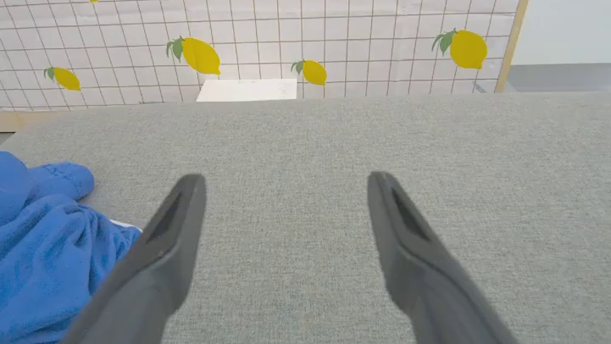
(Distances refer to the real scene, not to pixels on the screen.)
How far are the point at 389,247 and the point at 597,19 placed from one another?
1.249 metres

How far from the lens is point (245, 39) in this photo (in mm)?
887

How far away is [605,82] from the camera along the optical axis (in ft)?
3.799

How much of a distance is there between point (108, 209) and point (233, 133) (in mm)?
134

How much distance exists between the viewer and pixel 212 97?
897 mm

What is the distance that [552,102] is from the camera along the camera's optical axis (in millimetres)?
436

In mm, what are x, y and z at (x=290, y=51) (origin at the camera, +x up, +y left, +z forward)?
(270, 35, 907)

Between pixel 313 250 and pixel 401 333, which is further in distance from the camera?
pixel 313 250

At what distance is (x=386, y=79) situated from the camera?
3.127ft

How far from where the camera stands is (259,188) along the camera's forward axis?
1.049 ft

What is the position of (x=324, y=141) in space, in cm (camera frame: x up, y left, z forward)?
(2.8, -1.6, 37.1)

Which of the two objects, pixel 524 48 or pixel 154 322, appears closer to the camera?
pixel 154 322

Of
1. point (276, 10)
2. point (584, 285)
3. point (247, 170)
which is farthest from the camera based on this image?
point (276, 10)

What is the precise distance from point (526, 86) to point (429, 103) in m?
0.883

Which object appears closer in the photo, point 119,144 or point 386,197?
point 386,197

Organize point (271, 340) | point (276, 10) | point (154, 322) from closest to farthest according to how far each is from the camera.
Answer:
point (154, 322) → point (271, 340) → point (276, 10)

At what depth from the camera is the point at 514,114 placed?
0.408 meters

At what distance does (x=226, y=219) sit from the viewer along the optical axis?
0.294m

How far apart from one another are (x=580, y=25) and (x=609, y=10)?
6.9 cm

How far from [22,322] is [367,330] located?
173 mm

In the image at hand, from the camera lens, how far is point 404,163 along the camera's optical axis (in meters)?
0.340

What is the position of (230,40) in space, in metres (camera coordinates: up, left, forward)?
(0.291, 0.164, 0.887)

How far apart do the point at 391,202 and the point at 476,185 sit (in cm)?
24.6
